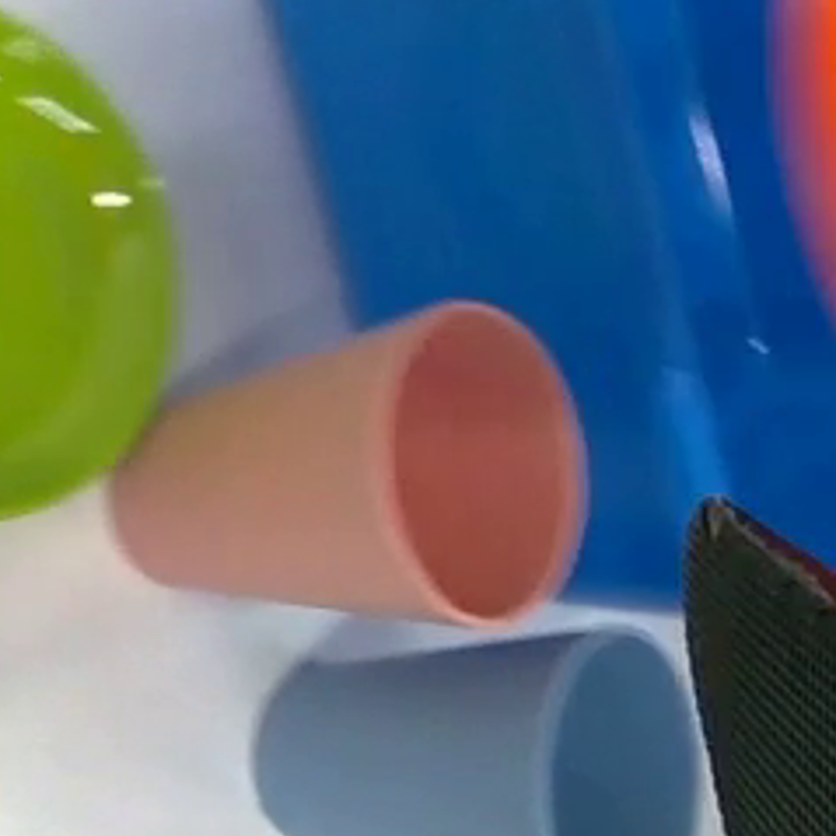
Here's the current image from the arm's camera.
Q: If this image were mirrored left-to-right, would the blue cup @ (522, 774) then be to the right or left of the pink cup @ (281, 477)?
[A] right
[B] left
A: B
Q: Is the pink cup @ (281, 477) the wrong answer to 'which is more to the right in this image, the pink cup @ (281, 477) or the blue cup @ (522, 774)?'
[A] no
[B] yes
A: B
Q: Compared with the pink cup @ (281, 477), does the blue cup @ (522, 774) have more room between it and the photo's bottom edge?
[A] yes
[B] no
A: B
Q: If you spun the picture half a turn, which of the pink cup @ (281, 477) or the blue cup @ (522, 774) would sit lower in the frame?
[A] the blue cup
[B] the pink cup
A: B
